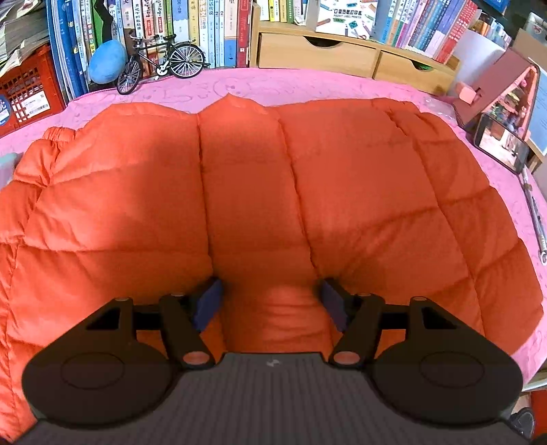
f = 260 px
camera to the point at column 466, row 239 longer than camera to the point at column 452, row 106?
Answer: nope
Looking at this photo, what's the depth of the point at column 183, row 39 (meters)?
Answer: ~0.353 m
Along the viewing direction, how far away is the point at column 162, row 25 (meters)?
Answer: ~0.309 m
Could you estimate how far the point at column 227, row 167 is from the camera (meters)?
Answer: ~0.167 m
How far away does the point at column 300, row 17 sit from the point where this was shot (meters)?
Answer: ~0.364 m
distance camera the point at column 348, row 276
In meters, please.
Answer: ~0.134 m
